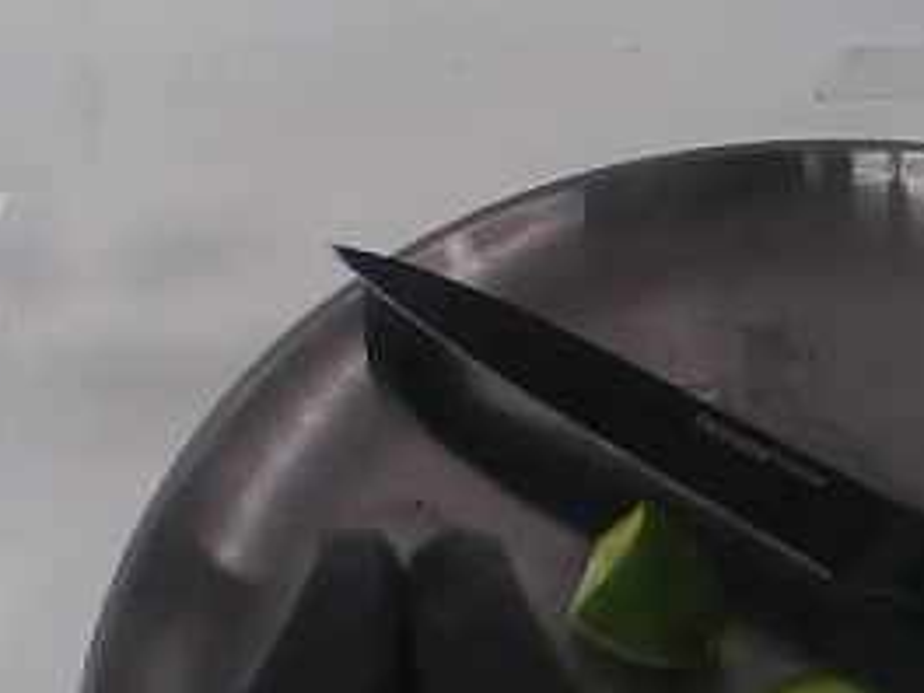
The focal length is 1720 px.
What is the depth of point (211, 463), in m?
0.305
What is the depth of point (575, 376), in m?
0.308
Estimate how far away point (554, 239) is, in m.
0.346
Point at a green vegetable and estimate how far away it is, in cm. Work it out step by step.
Location: (649, 600)
Endpoints: (597, 550), (701, 654)
Span in pixels = sqrt((701 - 597)**2 + (654 - 550)**2) = 147 px
Actual span ~ 2.2 cm
Distance from the camera = focal length * actual span / span in pixels = 1720 * 2.2 / 147 = 25.7 cm
